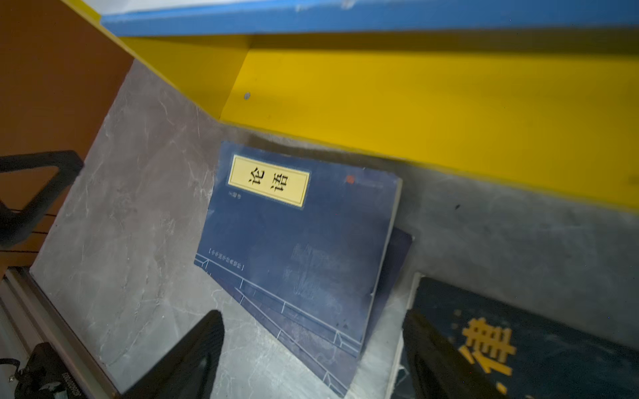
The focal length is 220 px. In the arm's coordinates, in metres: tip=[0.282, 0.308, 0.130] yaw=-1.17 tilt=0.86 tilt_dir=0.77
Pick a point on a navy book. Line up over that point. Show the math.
Navy book: pixel (296, 233)
Where the gripper would land: (353, 298)
Offset right in the image ≈ -0.048 m
Offset up in the image ≈ 0.050 m
Image right, in the arm's axes = (cos(yaw), sin(yaw)) = (cos(-1.17), sin(-1.17)) = (0.390, -0.921)
Image up, in the arm's axes = (-sin(yaw), cos(yaw)) = (0.921, 0.390)
Move = offset right × image right + offset up × image up = -0.048 × (0.390, -0.921) + 0.050 × (0.921, 0.390) = (0.027, 0.064) m
New position = tip + move = (0.282, 0.308) + (0.027, 0.064) = (0.309, 0.372) m
Length of the move = √(0.027² + 0.064²) = 0.069 m
Lined up before the move (within 0.02 m)? 0.069 ≥ 0.02, so no
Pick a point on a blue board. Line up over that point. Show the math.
Blue board: pixel (271, 15)
Where the gripper would land: (353, 298)
Offset right in the image ≈ -0.004 m
Offset up in the image ≈ 0.127 m
Image right, in the arm's axes = (cos(yaw), sin(yaw)) = (cos(-1.17), sin(-1.17)) = (0.390, -0.921)
Image up, in the arm's axes = (-sin(yaw), cos(yaw)) = (0.921, 0.390)
Move = offset right × image right + offset up × image up = -0.004 × (0.390, -0.921) + 0.127 × (0.921, 0.390) = (0.115, 0.053) m
New position = tip + move = (0.282, 0.308) + (0.115, 0.053) = (0.397, 0.361) m
Length of the move = √(0.115² + 0.053²) = 0.127 m
Lined up before the move (within 0.02 m)? 0.127 ≥ 0.02, so no
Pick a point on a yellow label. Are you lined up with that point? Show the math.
Yellow label: pixel (280, 183)
Where the gripper would land: (353, 298)
Offset right in the image ≈ -0.065 m
Offset up in the image ≈ 0.096 m
Image right, in the arm's axes = (cos(yaw), sin(yaw)) = (cos(-1.17), sin(-1.17)) = (0.390, -0.921)
Image up, in the arm's axes = (-sin(yaw), cos(yaw)) = (0.921, 0.390)
Move = offset right × image right + offset up × image up = -0.065 × (0.390, -0.921) + 0.096 × (0.921, 0.390) = (0.063, 0.097) m
New position = tip + move = (0.282, 0.308) + (0.063, 0.097) = (0.345, 0.405) m
Length of the move = √(0.063² + 0.097²) = 0.116 m
Lined up (within 0.02 m)? 0.116 ≥ 0.02, so no
